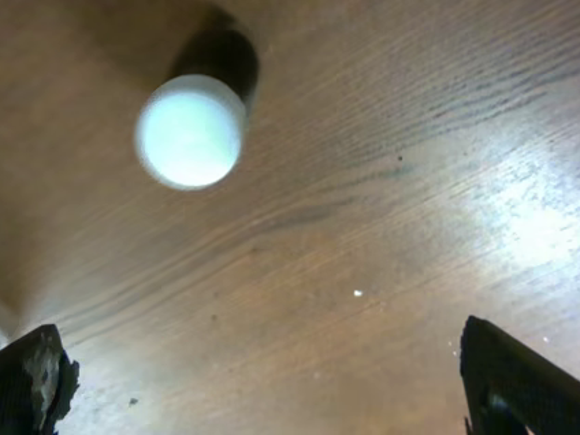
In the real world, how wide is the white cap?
~2.9 centimeters
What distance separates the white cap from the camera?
~11.9 centimeters
